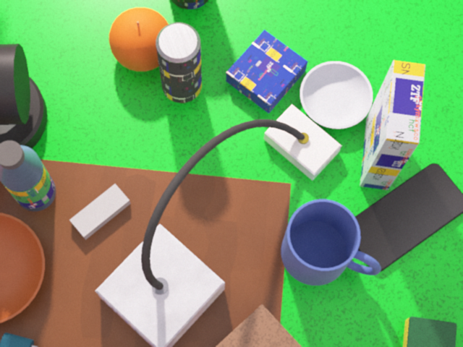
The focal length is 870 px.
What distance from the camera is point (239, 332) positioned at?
40.40 inches

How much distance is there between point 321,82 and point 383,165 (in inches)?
7.05

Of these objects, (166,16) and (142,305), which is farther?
(166,16)

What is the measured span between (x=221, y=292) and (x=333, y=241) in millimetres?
155

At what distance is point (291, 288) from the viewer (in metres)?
1.079

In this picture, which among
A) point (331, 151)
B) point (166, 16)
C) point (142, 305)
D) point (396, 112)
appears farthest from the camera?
point (166, 16)

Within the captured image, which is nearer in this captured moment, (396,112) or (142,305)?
(396,112)

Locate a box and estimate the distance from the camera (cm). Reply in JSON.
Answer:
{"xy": [393, 125], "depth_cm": 95.2}

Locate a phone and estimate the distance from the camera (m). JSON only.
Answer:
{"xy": [409, 215], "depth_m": 1.101}

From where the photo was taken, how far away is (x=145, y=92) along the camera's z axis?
1154 mm

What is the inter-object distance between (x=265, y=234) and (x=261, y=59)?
0.230 meters

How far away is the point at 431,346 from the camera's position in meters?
1.032

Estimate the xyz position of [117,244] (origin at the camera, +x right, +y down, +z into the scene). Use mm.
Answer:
(-143, 89, 1090)

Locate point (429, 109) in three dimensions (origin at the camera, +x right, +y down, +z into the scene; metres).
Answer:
(0.263, -0.085, 1.154)

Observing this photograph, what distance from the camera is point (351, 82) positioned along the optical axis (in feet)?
3.791

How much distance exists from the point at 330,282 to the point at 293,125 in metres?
0.205

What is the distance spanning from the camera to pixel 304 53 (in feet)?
3.856

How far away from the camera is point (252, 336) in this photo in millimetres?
1025

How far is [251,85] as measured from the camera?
112.7 cm
